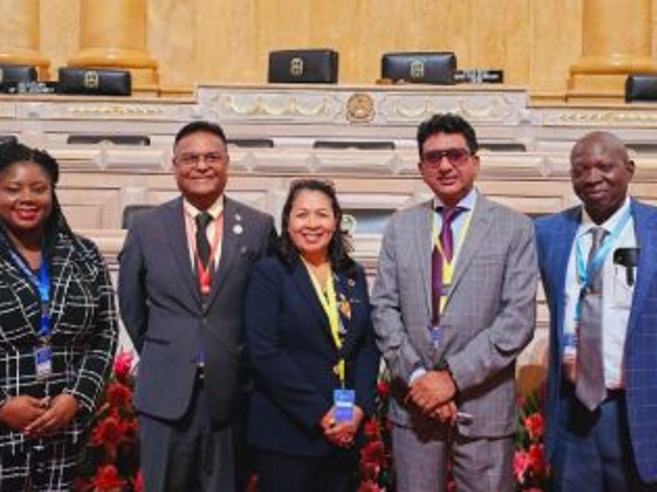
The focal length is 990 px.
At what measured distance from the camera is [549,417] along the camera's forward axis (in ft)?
9.08

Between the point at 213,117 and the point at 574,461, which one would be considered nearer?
the point at 574,461

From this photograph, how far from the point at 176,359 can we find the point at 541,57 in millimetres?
10742

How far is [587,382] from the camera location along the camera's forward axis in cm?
259

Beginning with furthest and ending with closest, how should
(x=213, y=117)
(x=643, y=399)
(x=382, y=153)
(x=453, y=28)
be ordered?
1. (x=453, y=28)
2. (x=213, y=117)
3. (x=382, y=153)
4. (x=643, y=399)

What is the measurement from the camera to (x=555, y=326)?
2.75 metres

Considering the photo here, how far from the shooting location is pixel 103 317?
267cm

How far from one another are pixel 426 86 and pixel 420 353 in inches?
277

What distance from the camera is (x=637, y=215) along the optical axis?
2653 millimetres

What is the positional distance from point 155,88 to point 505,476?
32.7 ft

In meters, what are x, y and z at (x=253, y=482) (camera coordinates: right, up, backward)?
(-0.23, -0.73, -3.13)

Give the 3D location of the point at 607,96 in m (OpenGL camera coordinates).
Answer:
(3.30, 1.76, -11.49)

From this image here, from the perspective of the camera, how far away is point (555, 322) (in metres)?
2.76

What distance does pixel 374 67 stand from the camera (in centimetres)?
1283

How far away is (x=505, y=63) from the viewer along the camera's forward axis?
12.7m

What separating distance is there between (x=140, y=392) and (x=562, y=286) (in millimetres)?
1197

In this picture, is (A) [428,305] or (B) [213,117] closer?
(A) [428,305]

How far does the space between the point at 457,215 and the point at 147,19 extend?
34.8ft

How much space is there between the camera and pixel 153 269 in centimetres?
280

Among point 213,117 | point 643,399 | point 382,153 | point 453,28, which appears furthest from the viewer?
point 453,28

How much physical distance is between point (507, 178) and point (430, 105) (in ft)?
10.6

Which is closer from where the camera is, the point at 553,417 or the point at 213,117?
the point at 553,417

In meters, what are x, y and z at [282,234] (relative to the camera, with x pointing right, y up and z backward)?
(-0.13, 0.03, -2.77)
